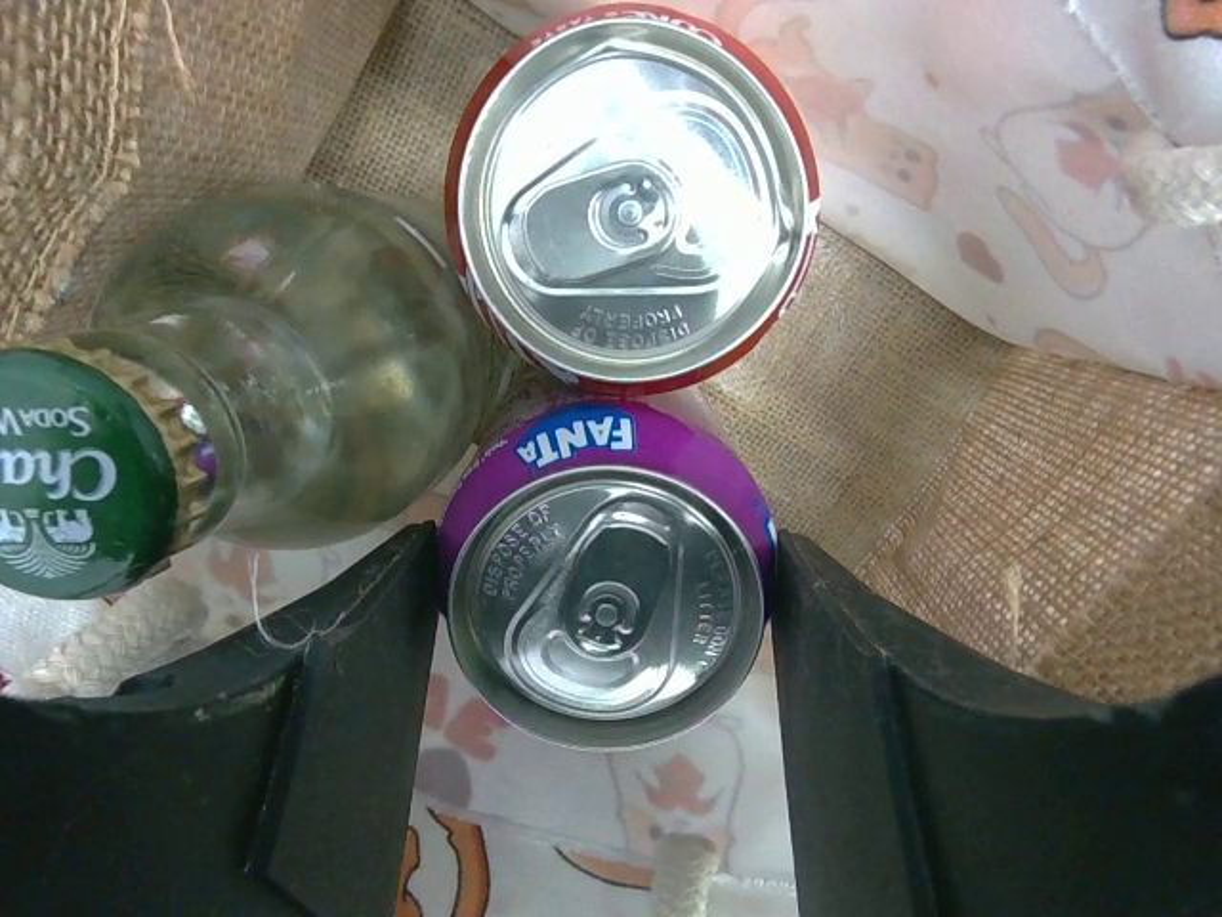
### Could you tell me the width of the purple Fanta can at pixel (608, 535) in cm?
5

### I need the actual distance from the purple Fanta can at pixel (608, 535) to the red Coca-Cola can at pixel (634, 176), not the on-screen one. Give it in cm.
6

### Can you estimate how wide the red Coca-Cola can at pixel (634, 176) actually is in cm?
6

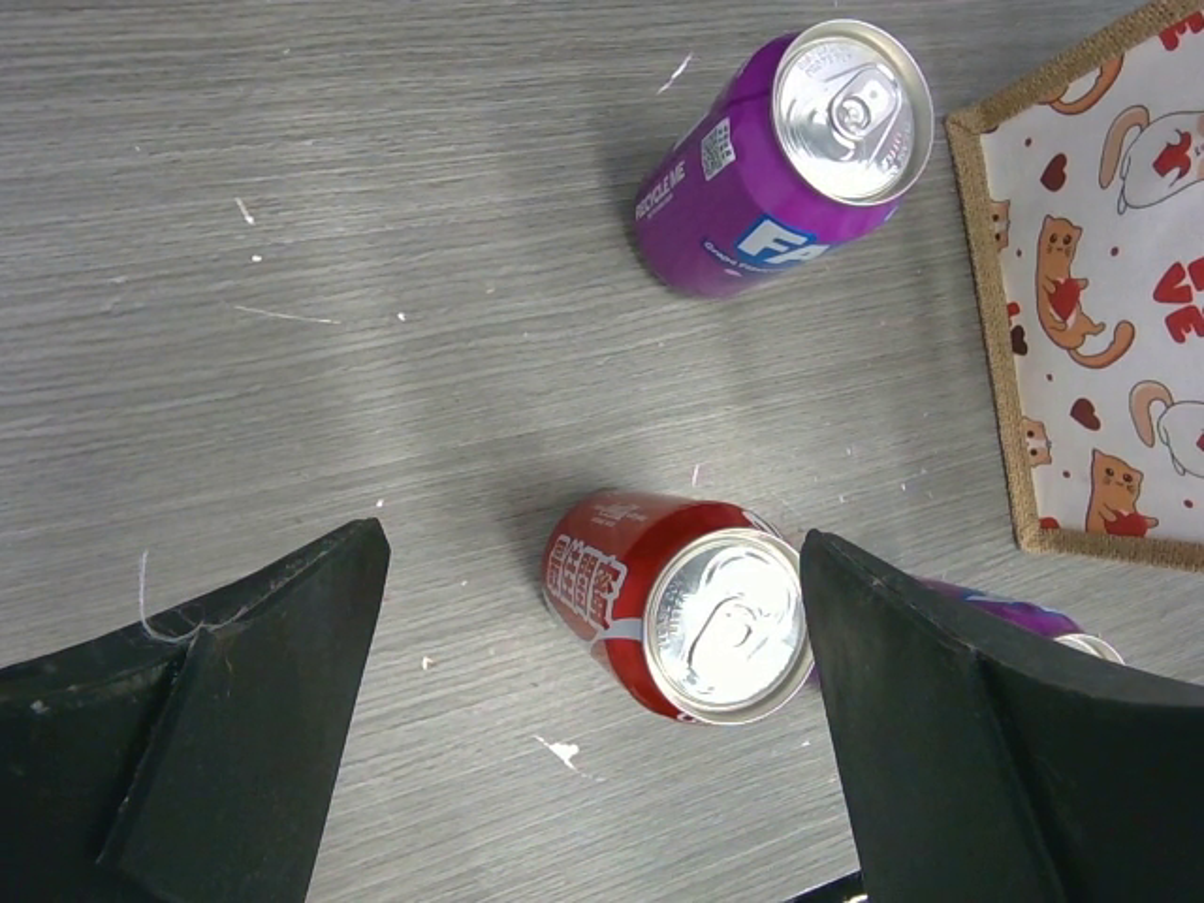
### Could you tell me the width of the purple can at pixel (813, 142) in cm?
6

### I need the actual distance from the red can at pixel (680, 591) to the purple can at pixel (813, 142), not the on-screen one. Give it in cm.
13

